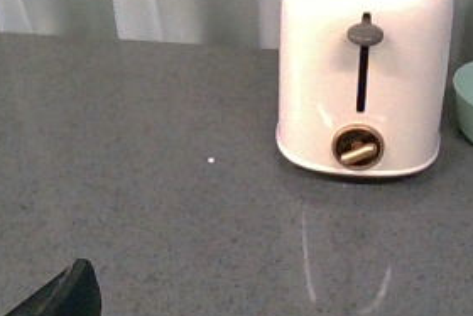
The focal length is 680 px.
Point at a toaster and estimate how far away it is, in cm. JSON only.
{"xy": [367, 27], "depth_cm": 45.0}
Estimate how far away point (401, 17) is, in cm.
46.4
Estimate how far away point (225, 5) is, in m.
0.778
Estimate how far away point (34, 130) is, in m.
0.619
